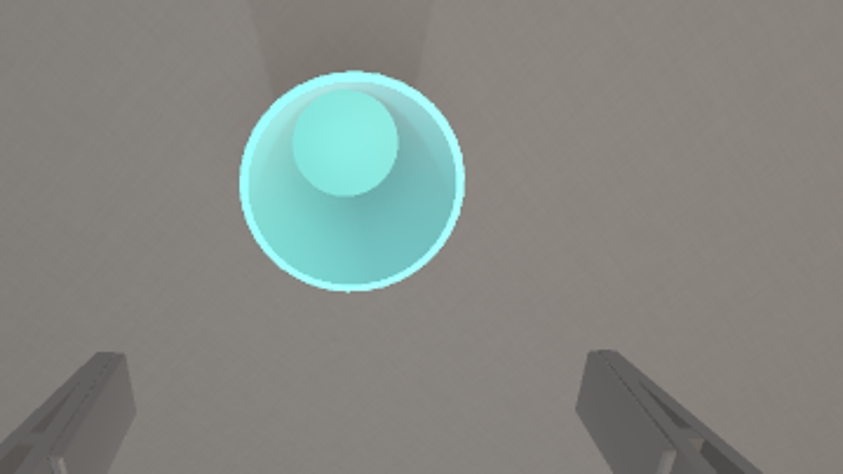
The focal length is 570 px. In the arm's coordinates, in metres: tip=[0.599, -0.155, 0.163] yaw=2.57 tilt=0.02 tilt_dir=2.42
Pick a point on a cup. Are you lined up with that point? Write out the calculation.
Cup: at (351, 181)
Spot straight below the gripper: (337, 157)
Error right in the image ≈ 0.007 m
Error up in the image ≈ -0.013 m
Image right, in the arm's axes = (cos(yaw), sin(yaw)) = (cos(2.57), sin(2.57)) = (-0.841, 0.541)
Image up, in the arm's axes = (-sin(yaw), cos(yaw)) = (-0.541, -0.841)
Move = error right × image right + error up × image up = 0.007 × (-0.841, 0.541) + (-0.013) × (-0.541, -0.841) = (0.001, 0.015) m
Goal = tip + move = (0.599, -0.155) + (0.001, 0.015) = (0.600, -0.140) m
Length of the move = √(0.001² + 0.015²) = 0.015 m
Lined up (within 0.02 m)? 0.015 < 0.02, so yes
